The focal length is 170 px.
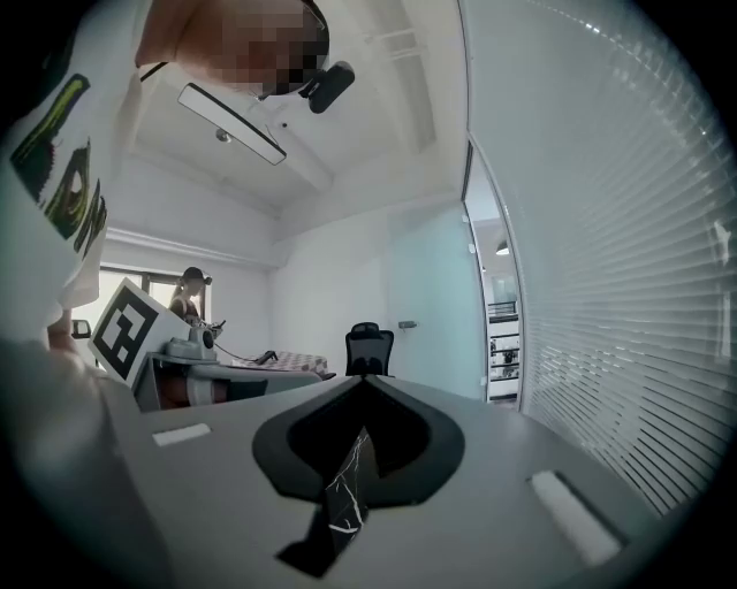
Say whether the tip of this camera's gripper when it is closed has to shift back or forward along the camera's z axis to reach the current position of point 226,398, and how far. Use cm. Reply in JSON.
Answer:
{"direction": "back", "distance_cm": 2.1}

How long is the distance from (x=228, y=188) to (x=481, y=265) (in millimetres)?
3792

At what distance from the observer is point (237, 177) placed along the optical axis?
2.08 m

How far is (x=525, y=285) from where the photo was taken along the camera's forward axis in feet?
2.28

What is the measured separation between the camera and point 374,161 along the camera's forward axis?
2.33 meters

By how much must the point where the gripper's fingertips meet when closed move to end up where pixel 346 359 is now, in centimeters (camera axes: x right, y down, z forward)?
(-26.9, 84.1, 204.8)

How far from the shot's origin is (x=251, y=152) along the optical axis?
1764 millimetres

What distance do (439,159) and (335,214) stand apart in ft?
5.56

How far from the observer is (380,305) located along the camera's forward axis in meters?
2.04

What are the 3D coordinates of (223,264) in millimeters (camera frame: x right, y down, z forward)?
(-2216, -416, 2224)

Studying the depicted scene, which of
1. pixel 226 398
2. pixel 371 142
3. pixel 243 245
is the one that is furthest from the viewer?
pixel 243 245

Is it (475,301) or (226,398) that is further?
(475,301)

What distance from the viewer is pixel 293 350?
252.9 centimetres

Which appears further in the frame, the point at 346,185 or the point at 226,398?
the point at 346,185

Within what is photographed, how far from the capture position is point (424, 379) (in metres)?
1.76

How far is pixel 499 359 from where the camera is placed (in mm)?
1754

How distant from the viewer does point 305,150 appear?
2.04m

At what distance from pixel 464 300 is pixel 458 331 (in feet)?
1.10

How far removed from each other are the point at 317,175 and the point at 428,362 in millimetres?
3025

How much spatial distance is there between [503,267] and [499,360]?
124.8 cm

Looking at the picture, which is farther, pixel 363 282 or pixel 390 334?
pixel 363 282

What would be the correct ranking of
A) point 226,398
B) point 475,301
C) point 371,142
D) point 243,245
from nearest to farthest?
point 226,398, point 475,301, point 371,142, point 243,245

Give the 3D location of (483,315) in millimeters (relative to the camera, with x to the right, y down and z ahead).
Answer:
(1209, 261, 1608)

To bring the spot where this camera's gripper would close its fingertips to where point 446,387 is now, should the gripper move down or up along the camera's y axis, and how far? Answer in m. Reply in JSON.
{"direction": "down", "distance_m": 1.006}

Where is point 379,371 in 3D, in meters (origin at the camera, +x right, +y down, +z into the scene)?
(0.119, 0.790, 1.612)

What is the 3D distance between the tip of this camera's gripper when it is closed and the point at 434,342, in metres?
1.88

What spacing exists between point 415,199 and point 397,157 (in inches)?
34.46
